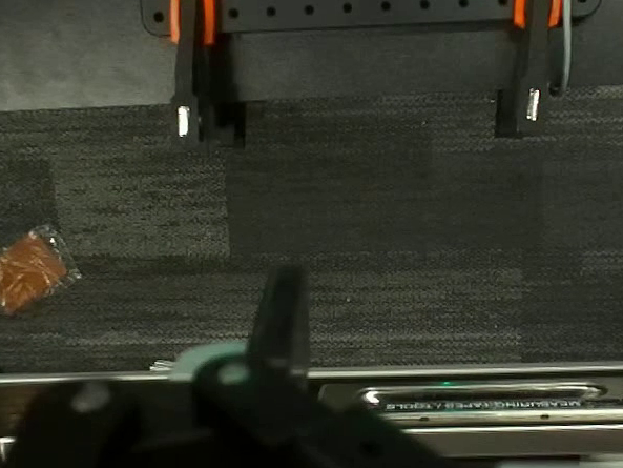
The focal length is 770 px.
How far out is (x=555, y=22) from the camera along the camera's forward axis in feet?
1.726

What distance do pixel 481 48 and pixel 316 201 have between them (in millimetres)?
942

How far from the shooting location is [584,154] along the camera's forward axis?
1389 millimetres

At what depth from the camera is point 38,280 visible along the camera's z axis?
160.7 cm

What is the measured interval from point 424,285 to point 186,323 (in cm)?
48.5

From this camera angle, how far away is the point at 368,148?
1454 mm

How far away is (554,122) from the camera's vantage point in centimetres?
139.0

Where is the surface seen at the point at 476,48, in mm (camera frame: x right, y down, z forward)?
(120, -134, 554)

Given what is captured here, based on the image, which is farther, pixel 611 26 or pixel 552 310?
pixel 552 310

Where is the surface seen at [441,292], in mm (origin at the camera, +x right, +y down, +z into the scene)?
(253, 114, 1472)

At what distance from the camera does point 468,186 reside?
1.434 meters

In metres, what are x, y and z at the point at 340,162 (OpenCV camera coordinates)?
(0.058, -0.135, 1.467)

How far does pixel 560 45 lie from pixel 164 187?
3.612ft

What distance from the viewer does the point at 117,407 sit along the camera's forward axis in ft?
0.351

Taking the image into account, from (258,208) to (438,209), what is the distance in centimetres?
34.6

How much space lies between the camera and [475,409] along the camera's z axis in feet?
1.655

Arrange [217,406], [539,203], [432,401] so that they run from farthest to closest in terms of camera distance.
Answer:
1. [539,203]
2. [432,401]
3. [217,406]

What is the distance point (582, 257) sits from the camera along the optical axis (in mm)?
1417

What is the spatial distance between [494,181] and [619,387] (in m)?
0.941

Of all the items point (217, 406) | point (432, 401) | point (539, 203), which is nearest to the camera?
point (217, 406)

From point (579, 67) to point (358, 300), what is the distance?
100.4cm

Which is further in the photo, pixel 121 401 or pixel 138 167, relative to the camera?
pixel 138 167

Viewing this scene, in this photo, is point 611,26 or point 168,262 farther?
point 168,262
